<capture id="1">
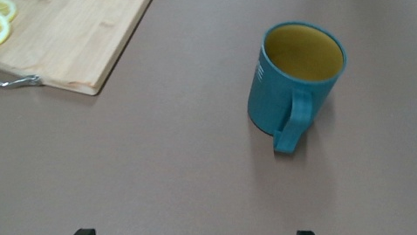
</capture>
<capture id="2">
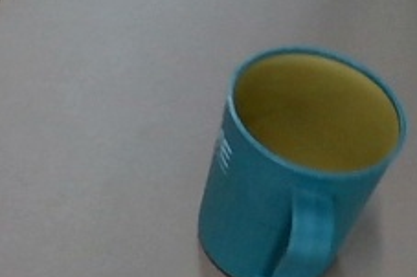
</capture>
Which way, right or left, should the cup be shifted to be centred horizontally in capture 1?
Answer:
left
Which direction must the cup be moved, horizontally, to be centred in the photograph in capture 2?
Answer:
left
